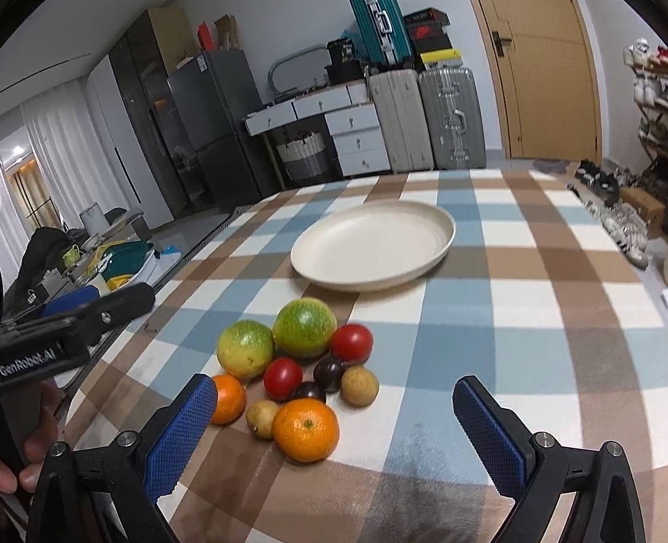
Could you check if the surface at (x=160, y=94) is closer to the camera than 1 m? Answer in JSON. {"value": false}
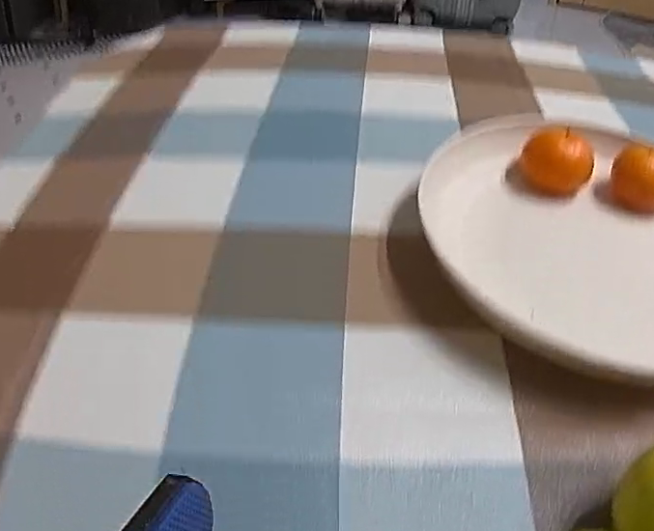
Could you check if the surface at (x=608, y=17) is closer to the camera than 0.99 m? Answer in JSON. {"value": false}
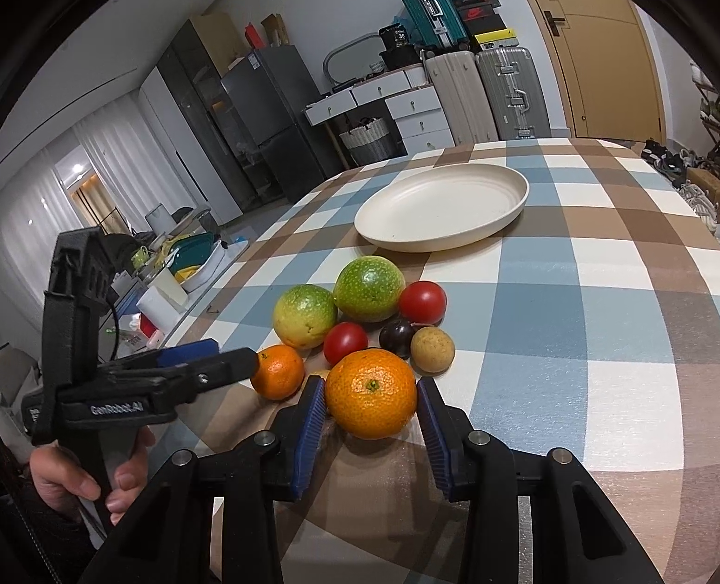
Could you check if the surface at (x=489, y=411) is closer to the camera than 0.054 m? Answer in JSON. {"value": false}
